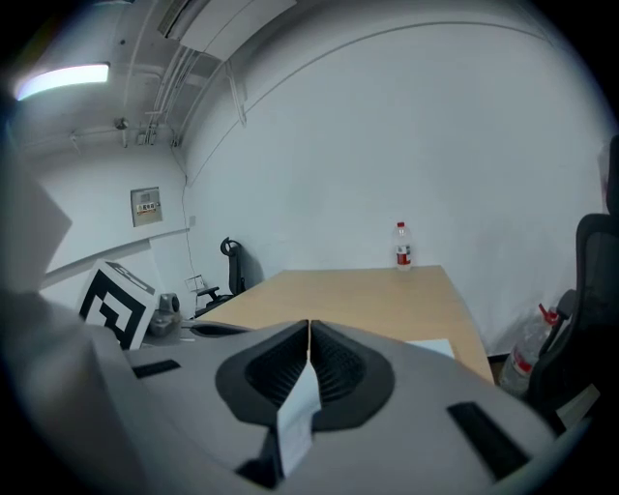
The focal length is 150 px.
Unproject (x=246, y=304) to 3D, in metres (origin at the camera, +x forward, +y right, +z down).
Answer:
(0.669, -0.329, 0.285)

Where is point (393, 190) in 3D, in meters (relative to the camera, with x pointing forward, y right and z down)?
(0.610, 0.385, -0.267)

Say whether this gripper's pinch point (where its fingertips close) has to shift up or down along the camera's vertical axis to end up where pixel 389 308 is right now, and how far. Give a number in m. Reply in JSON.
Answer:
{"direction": "down", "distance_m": 0.146}

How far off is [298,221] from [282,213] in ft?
0.462

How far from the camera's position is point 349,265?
829 millimetres

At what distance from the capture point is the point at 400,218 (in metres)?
0.626

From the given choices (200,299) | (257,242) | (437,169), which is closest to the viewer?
(437,169)

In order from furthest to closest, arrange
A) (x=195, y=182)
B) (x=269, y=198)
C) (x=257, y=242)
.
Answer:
(x=195, y=182) > (x=257, y=242) > (x=269, y=198)

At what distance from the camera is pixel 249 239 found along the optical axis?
4.095 feet

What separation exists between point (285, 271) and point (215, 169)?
4.468 ft

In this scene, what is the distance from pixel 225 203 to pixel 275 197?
2.321ft

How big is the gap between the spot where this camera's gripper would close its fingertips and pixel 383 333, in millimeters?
347

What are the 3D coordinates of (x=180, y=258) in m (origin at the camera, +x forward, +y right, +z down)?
(1.817, -2.048, 0.175)

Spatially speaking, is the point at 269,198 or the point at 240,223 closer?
the point at 269,198

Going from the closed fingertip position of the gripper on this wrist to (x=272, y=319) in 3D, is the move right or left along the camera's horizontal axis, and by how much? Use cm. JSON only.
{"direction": "left", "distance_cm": 14.2}

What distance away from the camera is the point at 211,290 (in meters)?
1.374

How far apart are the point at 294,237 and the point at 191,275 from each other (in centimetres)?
209.6

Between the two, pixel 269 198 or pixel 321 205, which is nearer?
pixel 321 205

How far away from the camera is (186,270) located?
6.122 ft

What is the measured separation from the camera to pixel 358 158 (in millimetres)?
647

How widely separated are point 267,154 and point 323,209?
0.603 meters

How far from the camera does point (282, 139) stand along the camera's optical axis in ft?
2.718

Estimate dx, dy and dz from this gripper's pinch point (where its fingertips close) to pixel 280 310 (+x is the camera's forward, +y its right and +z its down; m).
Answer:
(0.455, -0.123, 0.207)

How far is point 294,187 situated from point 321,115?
1.513 ft

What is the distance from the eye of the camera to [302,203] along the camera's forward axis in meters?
0.882

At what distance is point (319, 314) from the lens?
486 mm

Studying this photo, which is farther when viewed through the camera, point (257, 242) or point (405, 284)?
point (257, 242)
